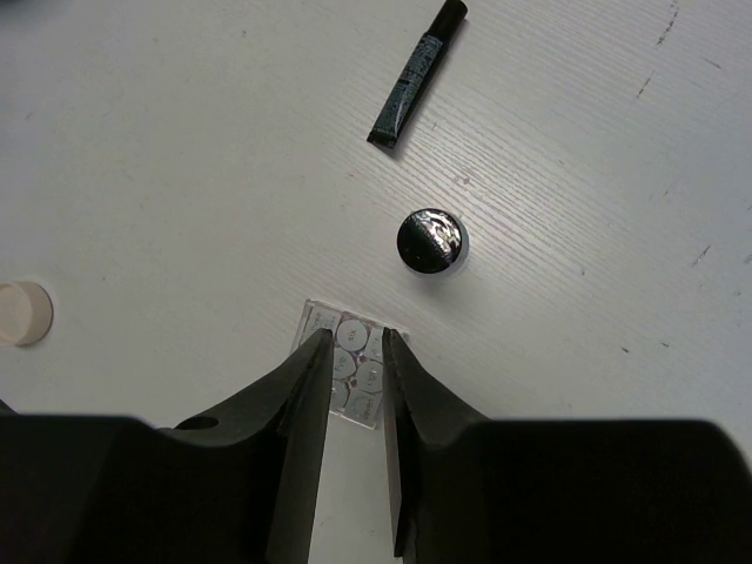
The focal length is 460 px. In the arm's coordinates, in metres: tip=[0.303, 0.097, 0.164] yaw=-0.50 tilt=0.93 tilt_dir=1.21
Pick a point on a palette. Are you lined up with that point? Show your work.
Palette: pixel (356, 394)
Where the gripper would land if lowered straight down: (411, 322)
Error right in the picture ≈ -0.035 m
Error up in the picture ≈ -0.048 m
Picture right, in the arm's axes = (cos(yaw), sin(yaw)) = (cos(-0.50), sin(-0.50)) = (0.878, -0.479)
Picture up, in the arm's axes = (-sin(yaw), cos(yaw)) = (0.479, 0.878)
Move = error right · picture right + error up · picture up = -0.035 · (0.878, -0.479) + (-0.048) · (0.479, 0.878) = (-0.054, -0.025) m
Goal = tip + move = (0.303, 0.097) + (-0.054, -0.025) = (0.249, 0.072) m
Distance to move = √((-0.054)² + (-0.025)²) = 0.060 m
Lined up (within 0.02 m)? 0.060 ≥ 0.02, so no
